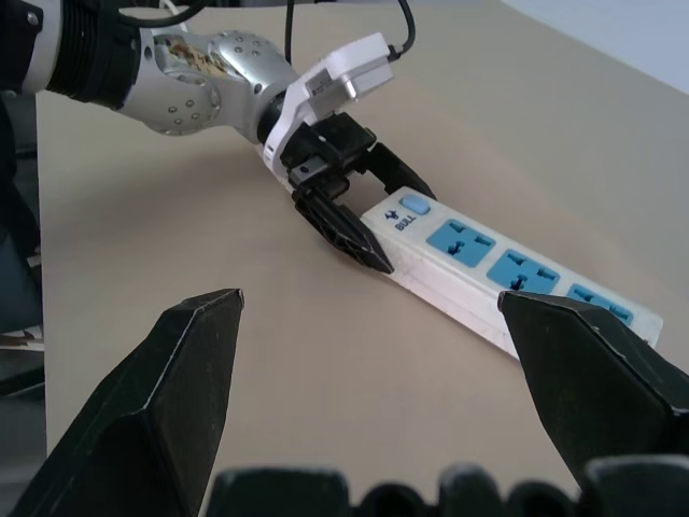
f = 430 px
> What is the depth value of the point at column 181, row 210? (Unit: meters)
Around 0.304 meters
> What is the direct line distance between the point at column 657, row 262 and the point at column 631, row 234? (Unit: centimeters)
Around 3.3 centimeters
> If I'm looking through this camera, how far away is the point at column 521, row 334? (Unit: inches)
Around 3.7 inches
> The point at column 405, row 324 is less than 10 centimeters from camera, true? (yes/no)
No
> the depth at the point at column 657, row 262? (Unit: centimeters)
Around 33.1 centimeters
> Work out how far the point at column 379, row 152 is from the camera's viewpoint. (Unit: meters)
Around 0.314 meters
